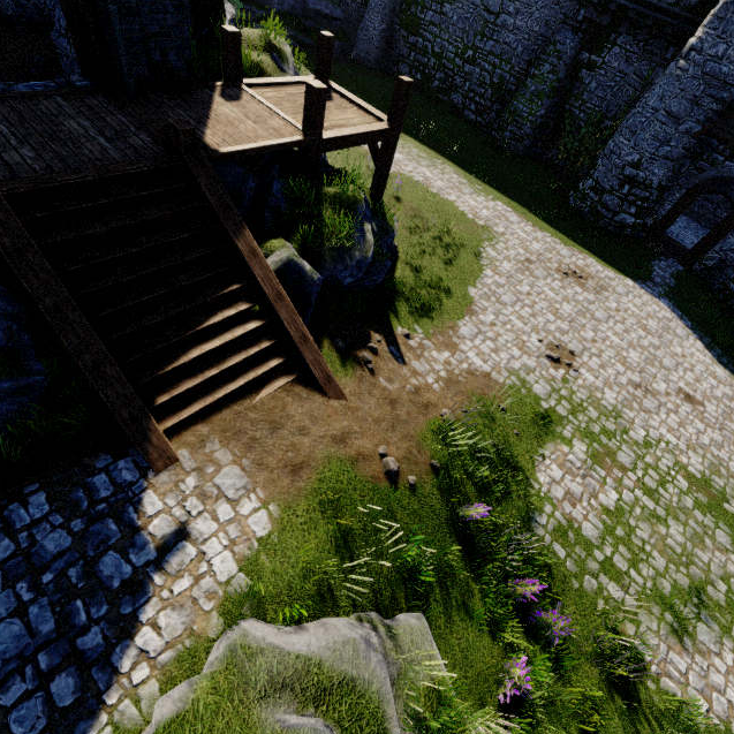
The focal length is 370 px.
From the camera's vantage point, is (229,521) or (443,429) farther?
(443,429)

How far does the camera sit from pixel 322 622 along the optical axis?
16.1 feet

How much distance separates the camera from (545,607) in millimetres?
7238

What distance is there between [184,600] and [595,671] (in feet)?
24.5

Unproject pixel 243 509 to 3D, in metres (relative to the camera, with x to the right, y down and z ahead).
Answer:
(-1.80, 2.09, 5.37)

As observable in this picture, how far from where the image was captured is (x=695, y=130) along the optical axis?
53.9 ft

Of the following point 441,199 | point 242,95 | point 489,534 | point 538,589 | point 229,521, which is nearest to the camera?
point 229,521

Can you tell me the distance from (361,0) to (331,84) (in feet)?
80.8

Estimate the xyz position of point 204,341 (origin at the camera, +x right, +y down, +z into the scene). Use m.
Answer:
(-2.75, -0.43, 6.25)

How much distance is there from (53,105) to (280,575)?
899 centimetres

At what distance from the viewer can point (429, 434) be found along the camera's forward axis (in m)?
8.24

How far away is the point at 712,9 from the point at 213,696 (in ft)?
85.6

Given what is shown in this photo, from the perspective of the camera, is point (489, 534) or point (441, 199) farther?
point (441, 199)

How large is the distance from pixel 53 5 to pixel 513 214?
711 inches

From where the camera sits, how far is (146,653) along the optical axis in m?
4.17

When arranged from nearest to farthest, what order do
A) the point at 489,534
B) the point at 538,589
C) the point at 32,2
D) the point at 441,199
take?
the point at 538,589 → the point at 489,534 → the point at 32,2 → the point at 441,199

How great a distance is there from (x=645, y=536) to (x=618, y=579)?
154 cm

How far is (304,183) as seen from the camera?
8.47 meters

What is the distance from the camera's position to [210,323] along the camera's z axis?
20.6 ft

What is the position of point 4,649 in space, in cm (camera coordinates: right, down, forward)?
(-388, 302, 393)

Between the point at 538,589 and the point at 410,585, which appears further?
the point at 538,589

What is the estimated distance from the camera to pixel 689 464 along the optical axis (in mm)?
10532

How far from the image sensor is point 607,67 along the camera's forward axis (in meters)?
19.9
